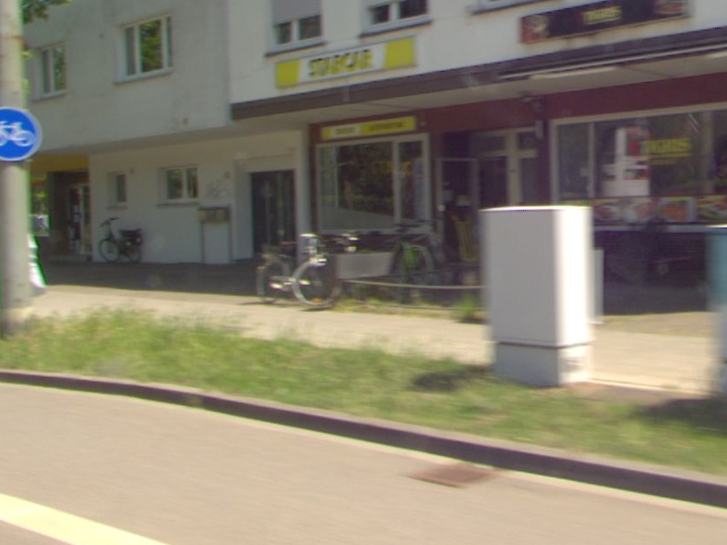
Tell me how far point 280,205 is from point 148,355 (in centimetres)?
1331

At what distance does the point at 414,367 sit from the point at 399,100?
33.2 ft

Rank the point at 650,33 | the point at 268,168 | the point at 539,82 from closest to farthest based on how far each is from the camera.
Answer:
the point at 650,33, the point at 539,82, the point at 268,168

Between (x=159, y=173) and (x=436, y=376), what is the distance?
20084 mm

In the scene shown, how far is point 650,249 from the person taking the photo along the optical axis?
14.9m

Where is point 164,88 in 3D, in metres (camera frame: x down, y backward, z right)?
(-4.07, -22.20, -4.42)

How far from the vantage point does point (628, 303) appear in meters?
11.8

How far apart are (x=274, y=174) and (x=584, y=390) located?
17.2 meters

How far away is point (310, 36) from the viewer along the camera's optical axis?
60.7ft

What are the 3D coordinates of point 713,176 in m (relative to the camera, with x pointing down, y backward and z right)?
(-2.04, -19.12, 7.75)

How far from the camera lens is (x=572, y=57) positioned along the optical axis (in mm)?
13369

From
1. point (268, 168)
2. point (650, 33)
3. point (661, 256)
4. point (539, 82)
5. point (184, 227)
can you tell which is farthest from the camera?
point (184, 227)

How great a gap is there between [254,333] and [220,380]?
227 cm

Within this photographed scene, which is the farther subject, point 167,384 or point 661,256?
point 661,256

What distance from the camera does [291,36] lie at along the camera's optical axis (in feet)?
64.2

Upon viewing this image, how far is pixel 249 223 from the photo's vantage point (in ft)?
78.8

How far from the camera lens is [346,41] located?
17517 millimetres

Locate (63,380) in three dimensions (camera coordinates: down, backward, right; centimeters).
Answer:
(102, -999, -289)

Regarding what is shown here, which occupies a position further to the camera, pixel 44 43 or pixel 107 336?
pixel 44 43

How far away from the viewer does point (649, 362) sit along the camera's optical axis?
25.7 ft

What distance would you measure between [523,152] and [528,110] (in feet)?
4.59

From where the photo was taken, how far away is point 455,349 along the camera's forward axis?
8.82 m
